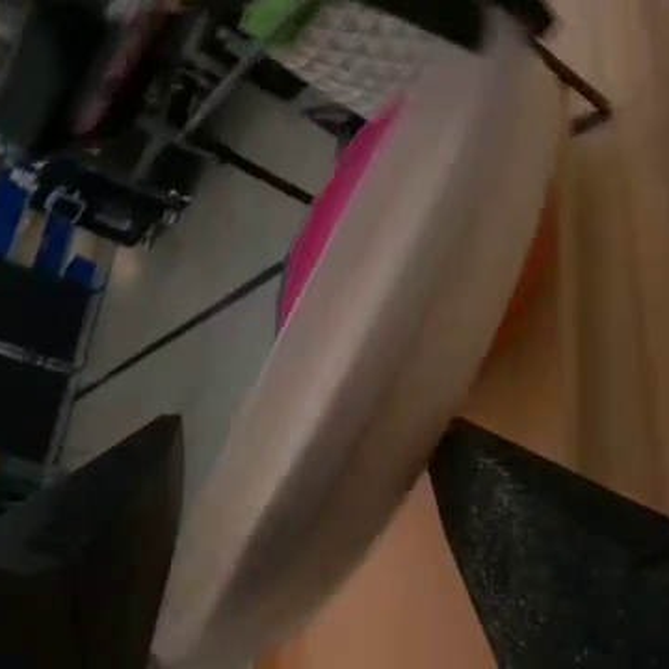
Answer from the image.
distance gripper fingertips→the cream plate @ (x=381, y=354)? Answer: 2.4cm
